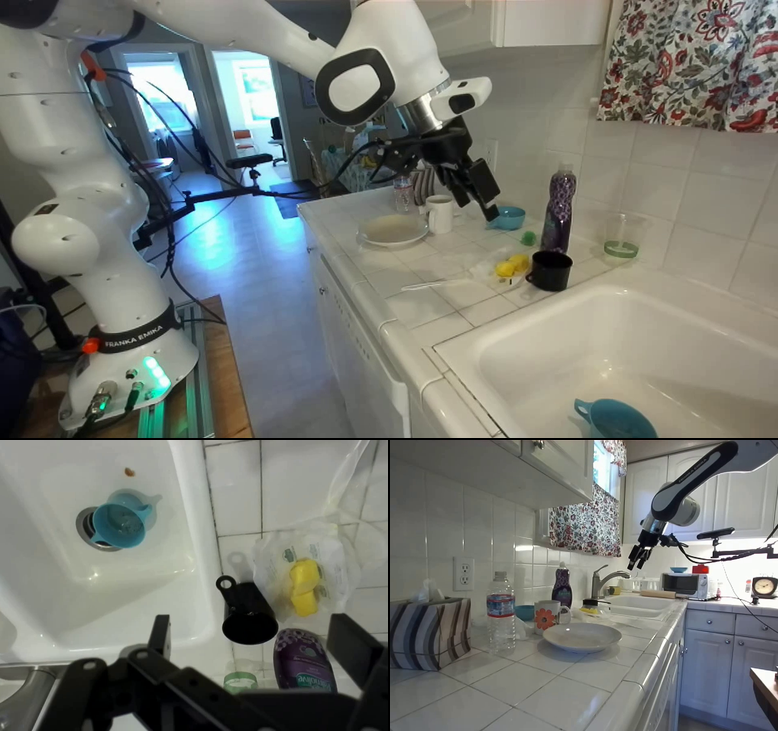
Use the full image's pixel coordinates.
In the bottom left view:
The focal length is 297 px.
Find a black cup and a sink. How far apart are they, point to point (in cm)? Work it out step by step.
Black cup: pixel (251, 609), depth ≈ 37.8 cm
Sink: pixel (198, 520), depth ≈ 35.9 cm
Gap in the image plane ≈ 12.9 cm
Depth gap = 37.8 - 35.9 = 1.9 cm
Distance = √(gap in the image plane² + depth gap²) = √(12.9² + 1.9²) = 13.0 cm
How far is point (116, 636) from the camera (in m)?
0.576
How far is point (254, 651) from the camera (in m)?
0.547
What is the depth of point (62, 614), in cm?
63.5
